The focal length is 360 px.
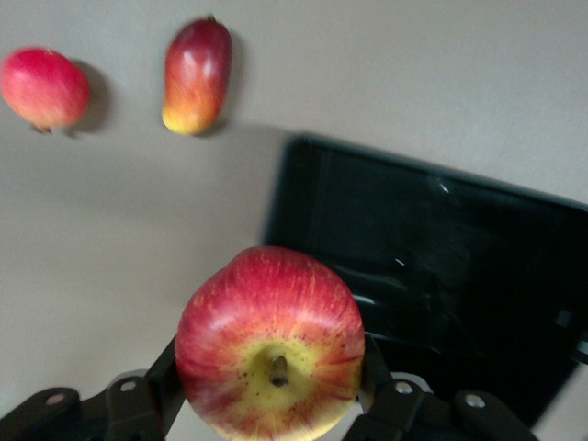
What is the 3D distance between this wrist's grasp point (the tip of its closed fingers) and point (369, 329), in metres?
0.355

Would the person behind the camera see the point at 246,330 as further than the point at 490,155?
No

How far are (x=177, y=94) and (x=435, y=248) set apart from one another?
356 millimetres

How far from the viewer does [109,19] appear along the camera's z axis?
389mm

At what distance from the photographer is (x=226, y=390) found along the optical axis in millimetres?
121

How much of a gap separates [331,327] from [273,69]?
13.89 inches

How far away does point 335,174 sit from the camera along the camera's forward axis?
1.422 feet

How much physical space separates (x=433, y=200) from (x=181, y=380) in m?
0.389

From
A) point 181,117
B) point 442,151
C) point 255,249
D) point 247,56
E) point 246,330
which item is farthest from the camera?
point 442,151

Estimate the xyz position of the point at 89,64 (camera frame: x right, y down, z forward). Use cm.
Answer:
(-23.6, -18.2, 40.2)

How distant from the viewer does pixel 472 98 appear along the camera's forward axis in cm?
41.0

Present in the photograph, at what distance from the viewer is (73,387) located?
0.526 metres

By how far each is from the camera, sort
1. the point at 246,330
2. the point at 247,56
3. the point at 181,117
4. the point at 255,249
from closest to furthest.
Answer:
the point at 246,330 → the point at 255,249 → the point at 181,117 → the point at 247,56

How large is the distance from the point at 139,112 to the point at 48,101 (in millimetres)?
90

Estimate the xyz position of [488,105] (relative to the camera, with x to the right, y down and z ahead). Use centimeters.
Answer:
(22.3, -13.9, 41.1)

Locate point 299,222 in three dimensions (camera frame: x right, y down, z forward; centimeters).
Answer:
(0.4, -0.2, 45.2)

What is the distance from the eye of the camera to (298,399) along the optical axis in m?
0.124

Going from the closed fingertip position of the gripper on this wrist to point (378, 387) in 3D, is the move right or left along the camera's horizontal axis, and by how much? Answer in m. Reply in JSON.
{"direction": "right", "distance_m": 0.038}

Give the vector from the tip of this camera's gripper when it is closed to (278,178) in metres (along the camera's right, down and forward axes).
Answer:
(-0.012, -0.118, 0.273)

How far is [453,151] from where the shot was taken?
42.7 centimetres

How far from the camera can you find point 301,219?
0.450 metres

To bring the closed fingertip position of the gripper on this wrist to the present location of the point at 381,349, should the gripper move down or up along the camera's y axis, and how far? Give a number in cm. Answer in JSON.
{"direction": "down", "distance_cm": 11.4}

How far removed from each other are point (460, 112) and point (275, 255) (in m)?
0.371

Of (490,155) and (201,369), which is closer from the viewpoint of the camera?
(201,369)

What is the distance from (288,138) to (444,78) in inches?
7.52

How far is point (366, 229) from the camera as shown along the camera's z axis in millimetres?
453

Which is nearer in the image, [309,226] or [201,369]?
[201,369]
